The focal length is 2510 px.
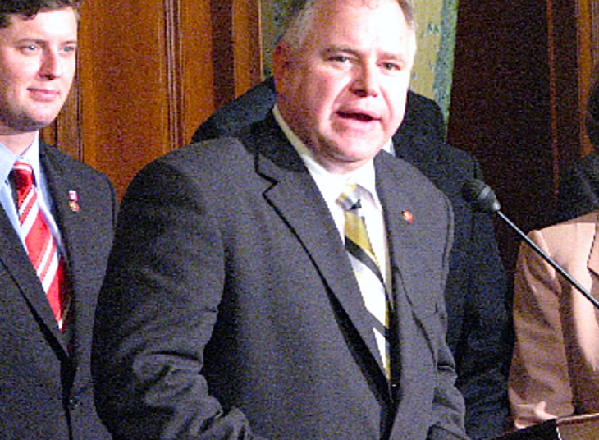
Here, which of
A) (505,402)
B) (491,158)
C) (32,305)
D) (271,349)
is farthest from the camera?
(491,158)

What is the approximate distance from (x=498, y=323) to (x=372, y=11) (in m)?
2.22

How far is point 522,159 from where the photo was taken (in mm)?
8568

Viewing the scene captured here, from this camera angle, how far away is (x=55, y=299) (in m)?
5.21

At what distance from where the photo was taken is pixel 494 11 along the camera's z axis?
8.69 meters

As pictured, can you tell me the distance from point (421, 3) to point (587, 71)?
63cm

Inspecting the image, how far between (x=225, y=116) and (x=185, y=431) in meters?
2.29

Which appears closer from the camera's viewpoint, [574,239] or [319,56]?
[319,56]

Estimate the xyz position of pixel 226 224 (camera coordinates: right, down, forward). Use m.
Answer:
(-0.11, 0.01, 3.75)

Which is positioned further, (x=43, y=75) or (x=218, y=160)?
(x=43, y=75)

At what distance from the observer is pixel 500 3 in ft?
28.5

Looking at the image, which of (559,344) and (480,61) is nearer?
(559,344)

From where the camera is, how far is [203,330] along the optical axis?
360cm

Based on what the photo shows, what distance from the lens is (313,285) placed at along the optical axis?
3825mm

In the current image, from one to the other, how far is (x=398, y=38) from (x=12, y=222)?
1.41 meters

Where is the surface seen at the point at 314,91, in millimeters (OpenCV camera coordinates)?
(24, -205, 4018)

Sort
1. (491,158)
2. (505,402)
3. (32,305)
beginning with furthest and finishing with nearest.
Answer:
(491,158)
(505,402)
(32,305)

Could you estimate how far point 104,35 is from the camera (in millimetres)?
7222

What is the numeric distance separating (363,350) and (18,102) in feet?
5.79

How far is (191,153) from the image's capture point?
3.87m

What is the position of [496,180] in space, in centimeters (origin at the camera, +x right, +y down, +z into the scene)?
(67, -14, 859)

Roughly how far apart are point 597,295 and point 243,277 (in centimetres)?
187

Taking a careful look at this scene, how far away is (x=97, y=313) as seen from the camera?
372cm
